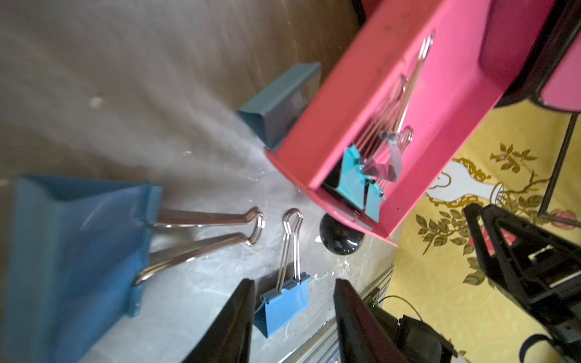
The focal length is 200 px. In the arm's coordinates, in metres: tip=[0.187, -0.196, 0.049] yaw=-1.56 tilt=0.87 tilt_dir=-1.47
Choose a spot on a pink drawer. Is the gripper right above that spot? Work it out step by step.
Pink drawer: pixel (485, 38)
Where the gripper would land: (235, 247)
Error right in the image ≈ 0.202 m
Error up in the image ≈ 0.116 m
Image right, in the arm's axes = (cos(yaw), sin(yaw)) = (cos(-1.56), sin(-1.56)) = (0.011, -1.000)
Image up, in the arm's axes = (-sin(yaw), cos(yaw)) = (1.000, 0.011)
Move = error right * image right + error up * image up = 0.202 * (0.011, -1.000) + 0.116 * (1.000, 0.011) = (0.118, -0.201) m
Target = tip + move = (0.187, -0.196) + (0.118, -0.201) = (0.305, -0.397) m
Length of the move = sqrt(0.118^2 + (-0.201)^2) = 0.233 m
Lined up (within 0.02 m)? 0.233 >= 0.02, so no
